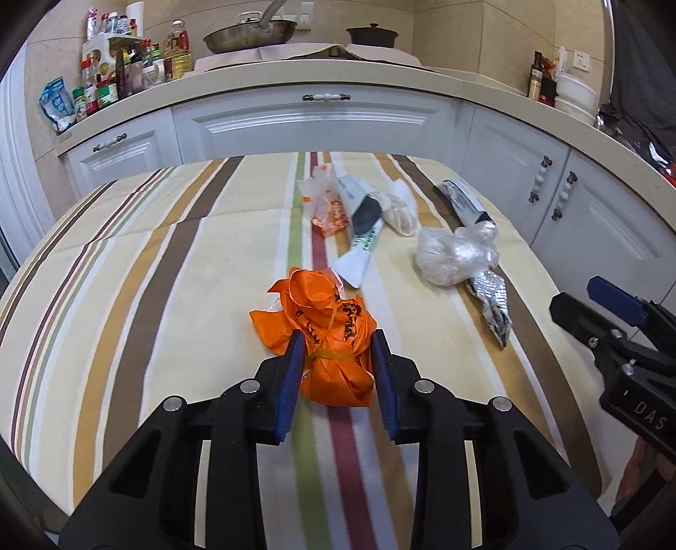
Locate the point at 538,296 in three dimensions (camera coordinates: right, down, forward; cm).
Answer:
(17.8, 2.0, 18.4)

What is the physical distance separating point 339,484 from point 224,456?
77mm

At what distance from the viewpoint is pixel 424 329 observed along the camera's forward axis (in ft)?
0.53

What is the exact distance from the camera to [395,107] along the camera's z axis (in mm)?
597

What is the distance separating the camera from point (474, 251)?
0.571ft

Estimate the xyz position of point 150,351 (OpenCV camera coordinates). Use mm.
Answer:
(-128, 53, 137)

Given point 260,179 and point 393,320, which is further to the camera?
point 260,179

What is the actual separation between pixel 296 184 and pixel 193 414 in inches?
11.51

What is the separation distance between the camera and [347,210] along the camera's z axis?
210mm

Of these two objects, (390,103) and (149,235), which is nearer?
(149,235)

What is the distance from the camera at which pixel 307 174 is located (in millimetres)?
337

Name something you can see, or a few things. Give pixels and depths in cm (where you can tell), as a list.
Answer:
- striped cloth tabletop (127, 262): 19.7 cm
- scrunched clear plastic wrap (454, 258)
- flat silver foil packet (492, 305): 16.0 cm

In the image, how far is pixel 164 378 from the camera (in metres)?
0.12

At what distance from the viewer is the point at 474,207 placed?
0.734 feet

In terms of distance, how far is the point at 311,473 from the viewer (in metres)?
0.10

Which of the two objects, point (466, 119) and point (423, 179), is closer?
point (423, 179)

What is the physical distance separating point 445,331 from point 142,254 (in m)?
0.28

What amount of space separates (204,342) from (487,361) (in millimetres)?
183
